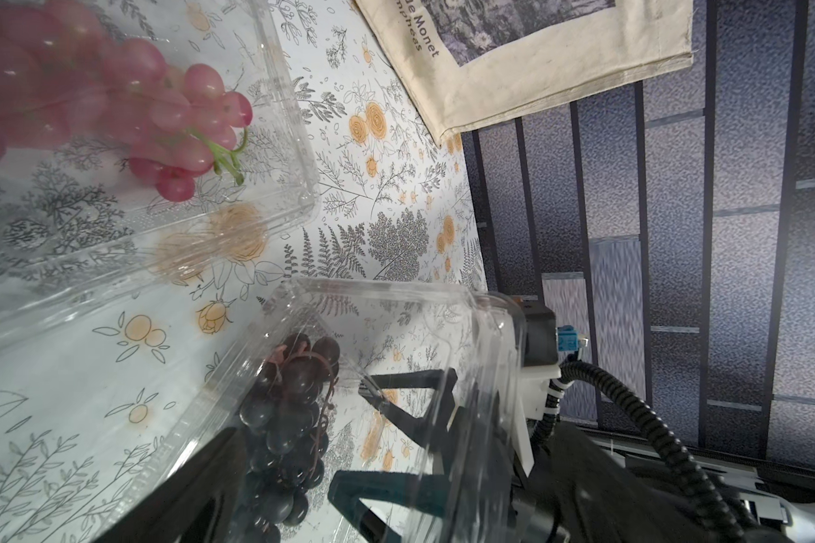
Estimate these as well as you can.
Q1. How far above or below the gripper's pointing line is the lid seen at <58, 233> in the wrist camera image?
A1. 3.2 cm up

Q2. How far to the left or right of where the gripper is pointing is the lid seen at <58, 233>?
A2. 15.5 cm to the left

Q3. The lid seen at <58, 233>: how far in front of the fingers, along the direction the hand points?
A3. 7.4 cm

